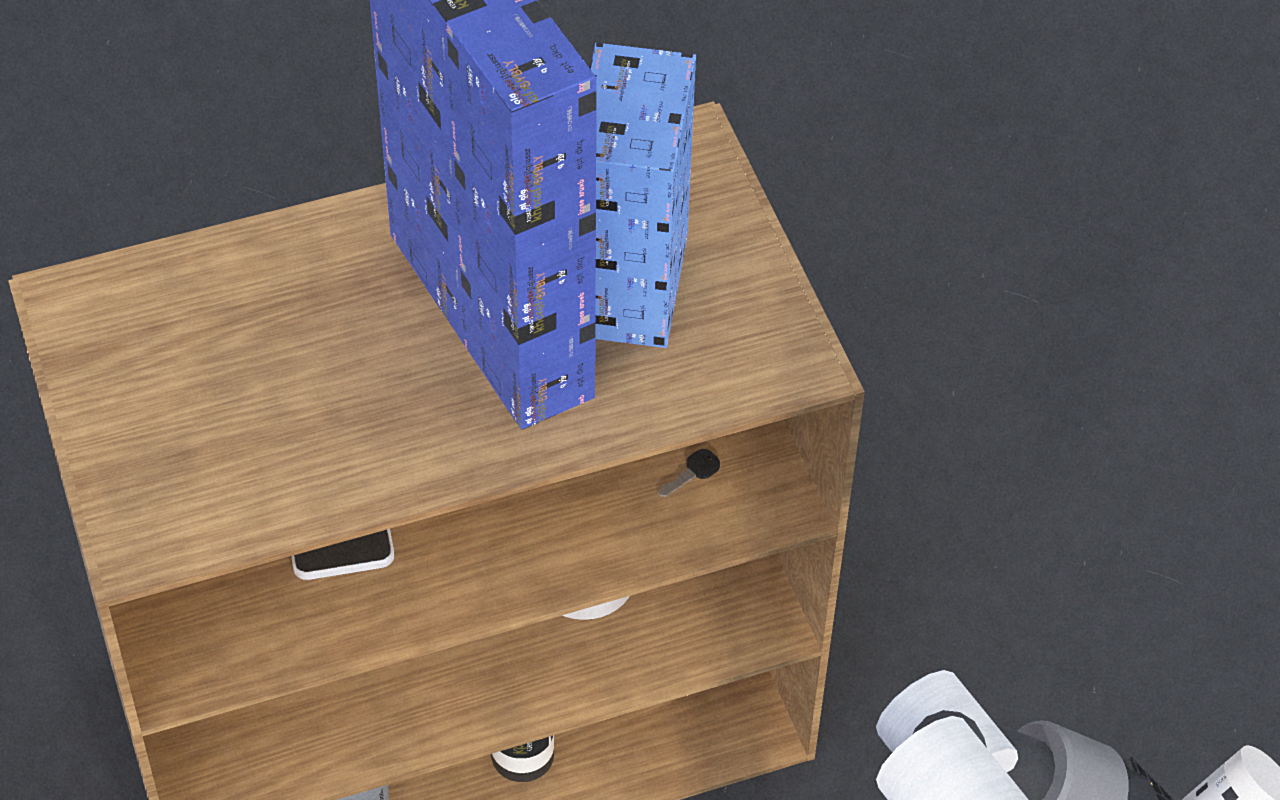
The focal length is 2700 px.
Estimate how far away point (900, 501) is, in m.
2.284
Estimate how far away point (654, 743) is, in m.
2.133
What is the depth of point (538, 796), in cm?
210.3
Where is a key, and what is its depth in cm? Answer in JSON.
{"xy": [695, 469], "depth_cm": 190.1}
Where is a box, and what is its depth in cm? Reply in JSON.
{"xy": [495, 187], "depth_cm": 157.1}
